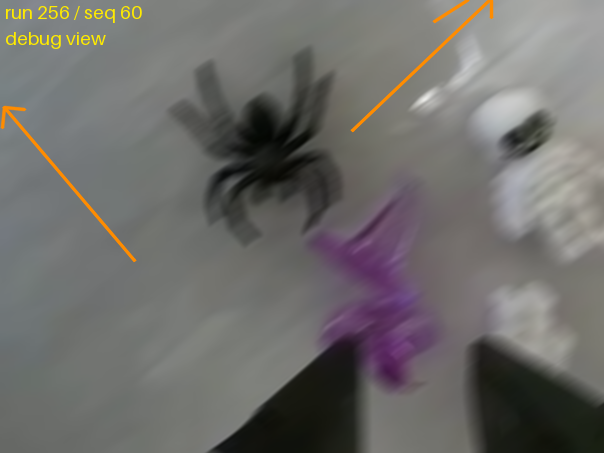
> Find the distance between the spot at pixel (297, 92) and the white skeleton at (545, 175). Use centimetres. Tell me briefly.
Approximately 4.8 centimetres.
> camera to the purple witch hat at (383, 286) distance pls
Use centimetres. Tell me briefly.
About 11.2 centimetres.
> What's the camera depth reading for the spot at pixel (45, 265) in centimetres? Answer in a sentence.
It's roughly 11.7 centimetres from the lens.
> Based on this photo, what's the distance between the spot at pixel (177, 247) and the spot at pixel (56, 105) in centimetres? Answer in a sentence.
I'd say 3.2 centimetres.
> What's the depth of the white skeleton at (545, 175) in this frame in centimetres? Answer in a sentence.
It's roughly 10.4 centimetres from the lens.
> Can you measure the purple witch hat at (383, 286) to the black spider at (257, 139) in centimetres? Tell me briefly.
Close to 3.6 centimetres.
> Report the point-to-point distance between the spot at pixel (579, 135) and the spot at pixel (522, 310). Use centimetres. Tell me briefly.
3.7 centimetres or so.
